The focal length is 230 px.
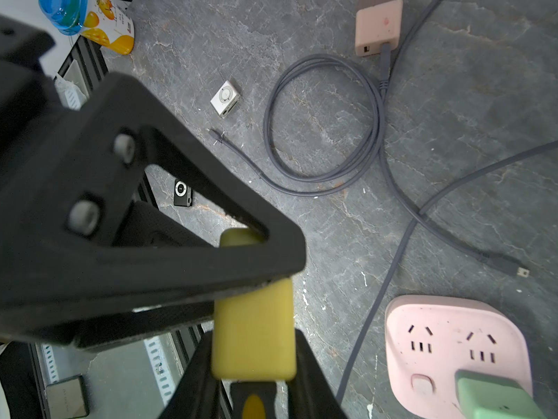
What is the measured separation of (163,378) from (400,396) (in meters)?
0.362

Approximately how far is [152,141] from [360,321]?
280mm

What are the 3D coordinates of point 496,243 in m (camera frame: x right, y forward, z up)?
(0.195, 0.238, -0.028)

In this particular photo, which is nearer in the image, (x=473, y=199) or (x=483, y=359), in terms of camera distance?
(x=483, y=359)

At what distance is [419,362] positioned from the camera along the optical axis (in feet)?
0.757

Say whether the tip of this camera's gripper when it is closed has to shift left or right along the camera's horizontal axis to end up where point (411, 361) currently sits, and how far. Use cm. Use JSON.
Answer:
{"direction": "right", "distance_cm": 13.1}

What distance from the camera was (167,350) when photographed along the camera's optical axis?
0.378 meters

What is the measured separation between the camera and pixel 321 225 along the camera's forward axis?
291mm

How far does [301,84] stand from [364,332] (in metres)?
0.284

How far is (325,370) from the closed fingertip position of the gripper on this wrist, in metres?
0.242

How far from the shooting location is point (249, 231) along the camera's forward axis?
0.084 metres

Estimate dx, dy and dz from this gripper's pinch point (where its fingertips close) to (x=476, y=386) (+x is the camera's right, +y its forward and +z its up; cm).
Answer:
(16.2, 10.6, -7.7)

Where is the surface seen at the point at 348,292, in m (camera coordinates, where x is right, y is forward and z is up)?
(0.077, 0.281, -0.089)

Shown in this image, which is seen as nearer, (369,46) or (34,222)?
(34,222)

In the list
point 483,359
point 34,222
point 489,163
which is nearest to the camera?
point 34,222

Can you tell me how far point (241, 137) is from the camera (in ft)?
1.075

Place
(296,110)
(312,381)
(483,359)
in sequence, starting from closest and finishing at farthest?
(312,381) < (483,359) < (296,110)

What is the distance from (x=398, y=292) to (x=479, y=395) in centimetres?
8.8

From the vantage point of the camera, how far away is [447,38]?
249 mm

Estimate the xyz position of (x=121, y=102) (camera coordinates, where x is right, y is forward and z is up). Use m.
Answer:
(-0.045, 0.062, 0.029)

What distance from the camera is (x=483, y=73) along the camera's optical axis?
0.788ft

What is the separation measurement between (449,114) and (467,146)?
0.034 meters

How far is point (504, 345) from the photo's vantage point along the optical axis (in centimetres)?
21.2

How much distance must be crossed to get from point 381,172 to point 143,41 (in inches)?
17.75

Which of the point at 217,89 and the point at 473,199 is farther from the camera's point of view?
the point at 217,89

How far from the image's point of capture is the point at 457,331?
8.71 inches

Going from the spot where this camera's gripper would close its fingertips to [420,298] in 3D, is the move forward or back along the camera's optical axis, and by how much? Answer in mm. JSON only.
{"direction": "forward", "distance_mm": 150}
